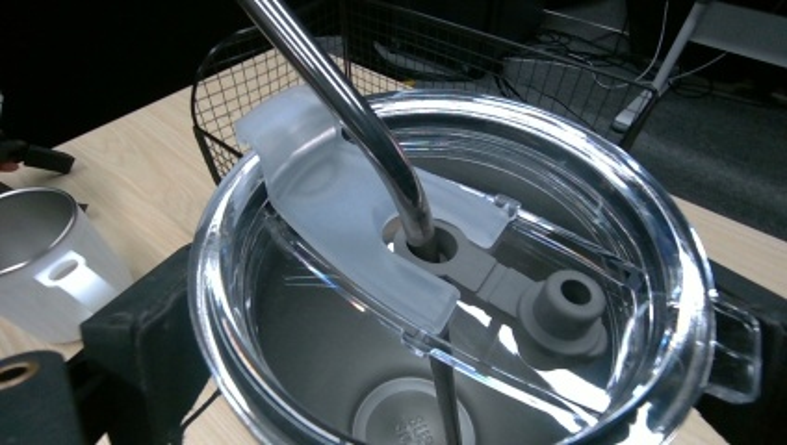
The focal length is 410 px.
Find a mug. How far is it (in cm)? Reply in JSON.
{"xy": [64, 273], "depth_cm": 27.6}
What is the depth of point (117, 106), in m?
0.874
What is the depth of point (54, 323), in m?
0.298
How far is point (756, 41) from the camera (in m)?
1.452
